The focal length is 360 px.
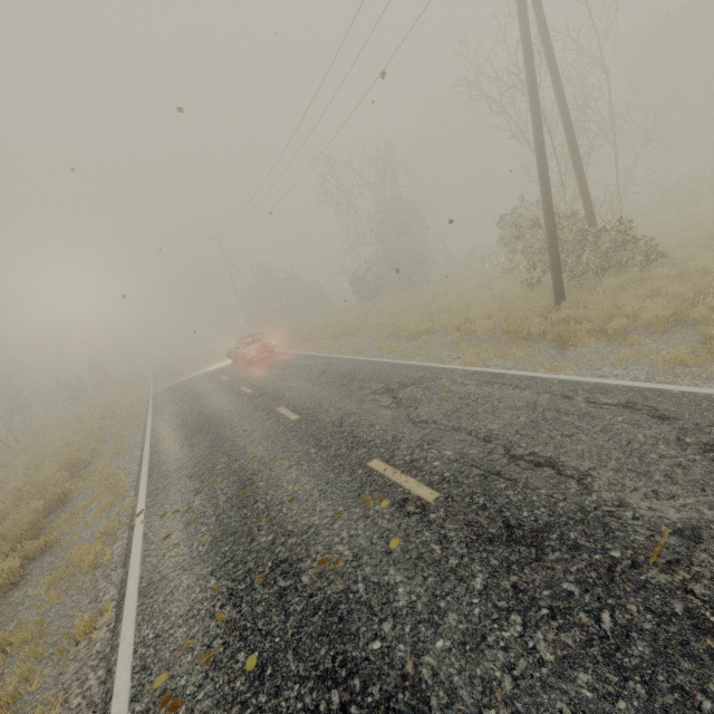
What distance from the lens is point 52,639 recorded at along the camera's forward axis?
4750 mm

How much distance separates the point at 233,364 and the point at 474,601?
67.1 feet

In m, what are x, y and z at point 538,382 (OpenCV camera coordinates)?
(3.29, 0.46, 6.48)

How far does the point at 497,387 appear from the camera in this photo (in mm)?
6766

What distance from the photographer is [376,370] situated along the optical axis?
34.2 feet

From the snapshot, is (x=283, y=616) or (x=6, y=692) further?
(x=6, y=692)

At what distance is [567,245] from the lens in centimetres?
1262

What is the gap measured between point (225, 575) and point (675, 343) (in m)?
8.24

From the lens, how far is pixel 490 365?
27.5 ft

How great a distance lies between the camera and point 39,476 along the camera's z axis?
11070 millimetres

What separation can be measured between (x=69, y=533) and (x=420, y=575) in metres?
8.18

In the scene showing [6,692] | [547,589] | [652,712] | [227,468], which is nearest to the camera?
[652,712]

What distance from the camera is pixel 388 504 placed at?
14.9 ft

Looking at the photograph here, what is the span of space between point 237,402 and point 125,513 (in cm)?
515

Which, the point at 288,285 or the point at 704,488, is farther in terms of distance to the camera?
the point at 288,285

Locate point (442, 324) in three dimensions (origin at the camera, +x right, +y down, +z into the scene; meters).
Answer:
(3.14, -1.21, 13.15)

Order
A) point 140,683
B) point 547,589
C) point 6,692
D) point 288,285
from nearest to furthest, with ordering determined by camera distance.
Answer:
point 547,589
point 140,683
point 6,692
point 288,285

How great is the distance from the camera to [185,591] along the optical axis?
4.44 m

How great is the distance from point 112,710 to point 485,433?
203 inches

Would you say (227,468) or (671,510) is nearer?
(671,510)

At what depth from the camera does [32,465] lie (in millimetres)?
13641
